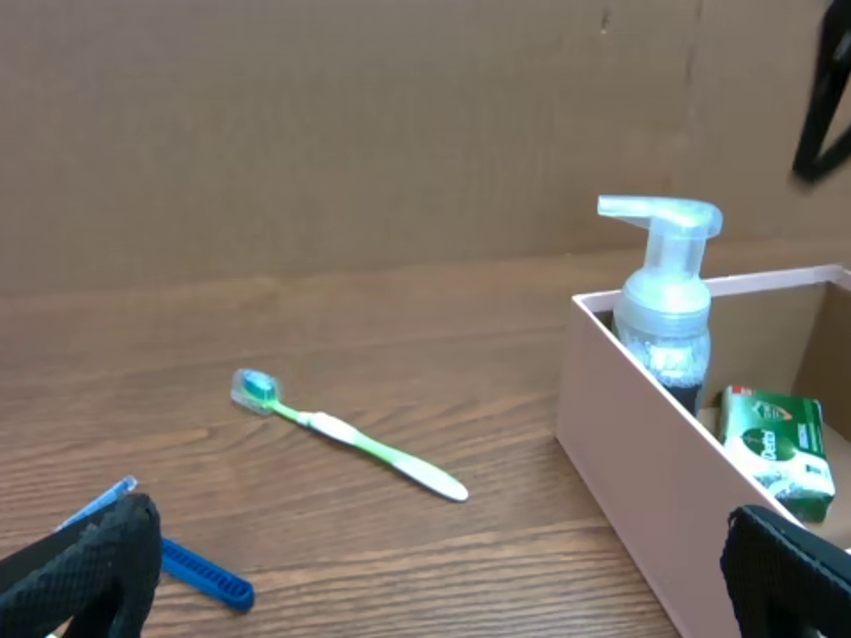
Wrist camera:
Suppose a camera move to centre the green packet near <770, 422> is too small. Which side of centre will the green packet near <770, 422> still be on, left or right?
Right
If a finger tracing straight across the picture must touch the green packet near <770, 422> before the blue comb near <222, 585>, does it start from the right or left?
Right
Would shifting the gripper to the left, as the camera sees it, shrink its sideways misalignment with the blue comb?
Yes
